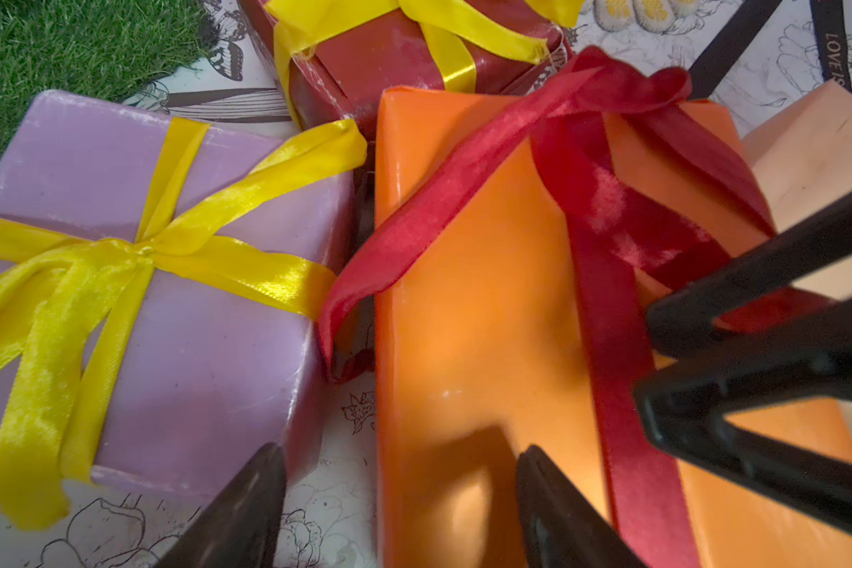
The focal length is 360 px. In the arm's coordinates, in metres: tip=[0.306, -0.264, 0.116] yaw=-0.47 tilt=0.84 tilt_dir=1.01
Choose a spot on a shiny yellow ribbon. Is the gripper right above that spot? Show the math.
Shiny yellow ribbon: pixel (75, 281)
Where the gripper would land: (403, 465)
Gap right in the image ≈ -0.105 m
Gap up in the image ≈ 0.050 m
Image right, in the arm's axes = (cos(yaw), sin(yaw)) = (cos(-0.47), sin(-0.47)) = (0.892, -0.453)
Image up, in the arm's axes = (-sin(yaw), cos(yaw)) = (0.453, 0.892)
Move = gap right · image right + gap up · image up = -0.105 · (0.892, -0.453) + 0.050 · (0.453, 0.892) = (-0.071, 0.092) m
New position = tip + move = (0.306, -0.264) + (-0.071, 0.092) = (0.235, -0.172) m
Length of the move = √((-0.071)² + 0.092²) = 0.116 m
Lined up (within 0.02 m)? 0.116 ≥ 0.02, so no
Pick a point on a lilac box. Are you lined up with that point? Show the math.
Lilac box: pixel (220, 382)
Where the gripper would land: (403, 465)
Gap right in the image ≈ -0.059 m
Gap up in the image ≈ 0.022 m
Image right, in the arm's axes = (cos(yaw), sin(yaw)) = (cos(-0.47), sin(-0.47)) = (0.892, -0.453)
Image up, in the arm's axes = (-sin(yaw), cos(yaw)) = (0.453, 0.892)
Move = gap right · image right + gap up · image up = -0.059 · (0.892, -0.453) + 0.022 · (0.453, 0.892) = (-0.043, 0.046) m
New position = tip + move = (0.306, -0.264) + (-0.043, 0.046) = (0.263, -0.218) m
Length of the move = √((-0.043)² + 0.046²) = 0.063 m
Lined up (within 0.02 m)? 0.063 ≥ 0.02, so no
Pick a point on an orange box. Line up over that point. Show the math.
Orange box: pixel (482, 373)
Where the gripper would land: (403, 465)
Gap right in the image ≈ 0.022 m
Gap up in the image ≈ 0.021 m
Image right, in the arm's axes = (cos(yaw), sin(yaw)) = (cos(-0.47), sin(-0.47)) = (0.892, -0.453)
Image up, in the arm's axes = (-sin(yaw), cos(yaw)) = (0.453, 0.892)
Move = gap right · image right + gap up · image up = 0.022 · (0.892, -0.453) + 0.021 · (0.453, 0.892) = (0.029, 0.009) m
New position = tip + move = (0.306, -0.264) + (0.029, 0.009) = (0.335, -0.255) m
Length of the move = √(0.029² + 0.009²) = 0.030 m
Lined up before the move (within 0.02 m)? 0.030 ≥ 0.02, so no
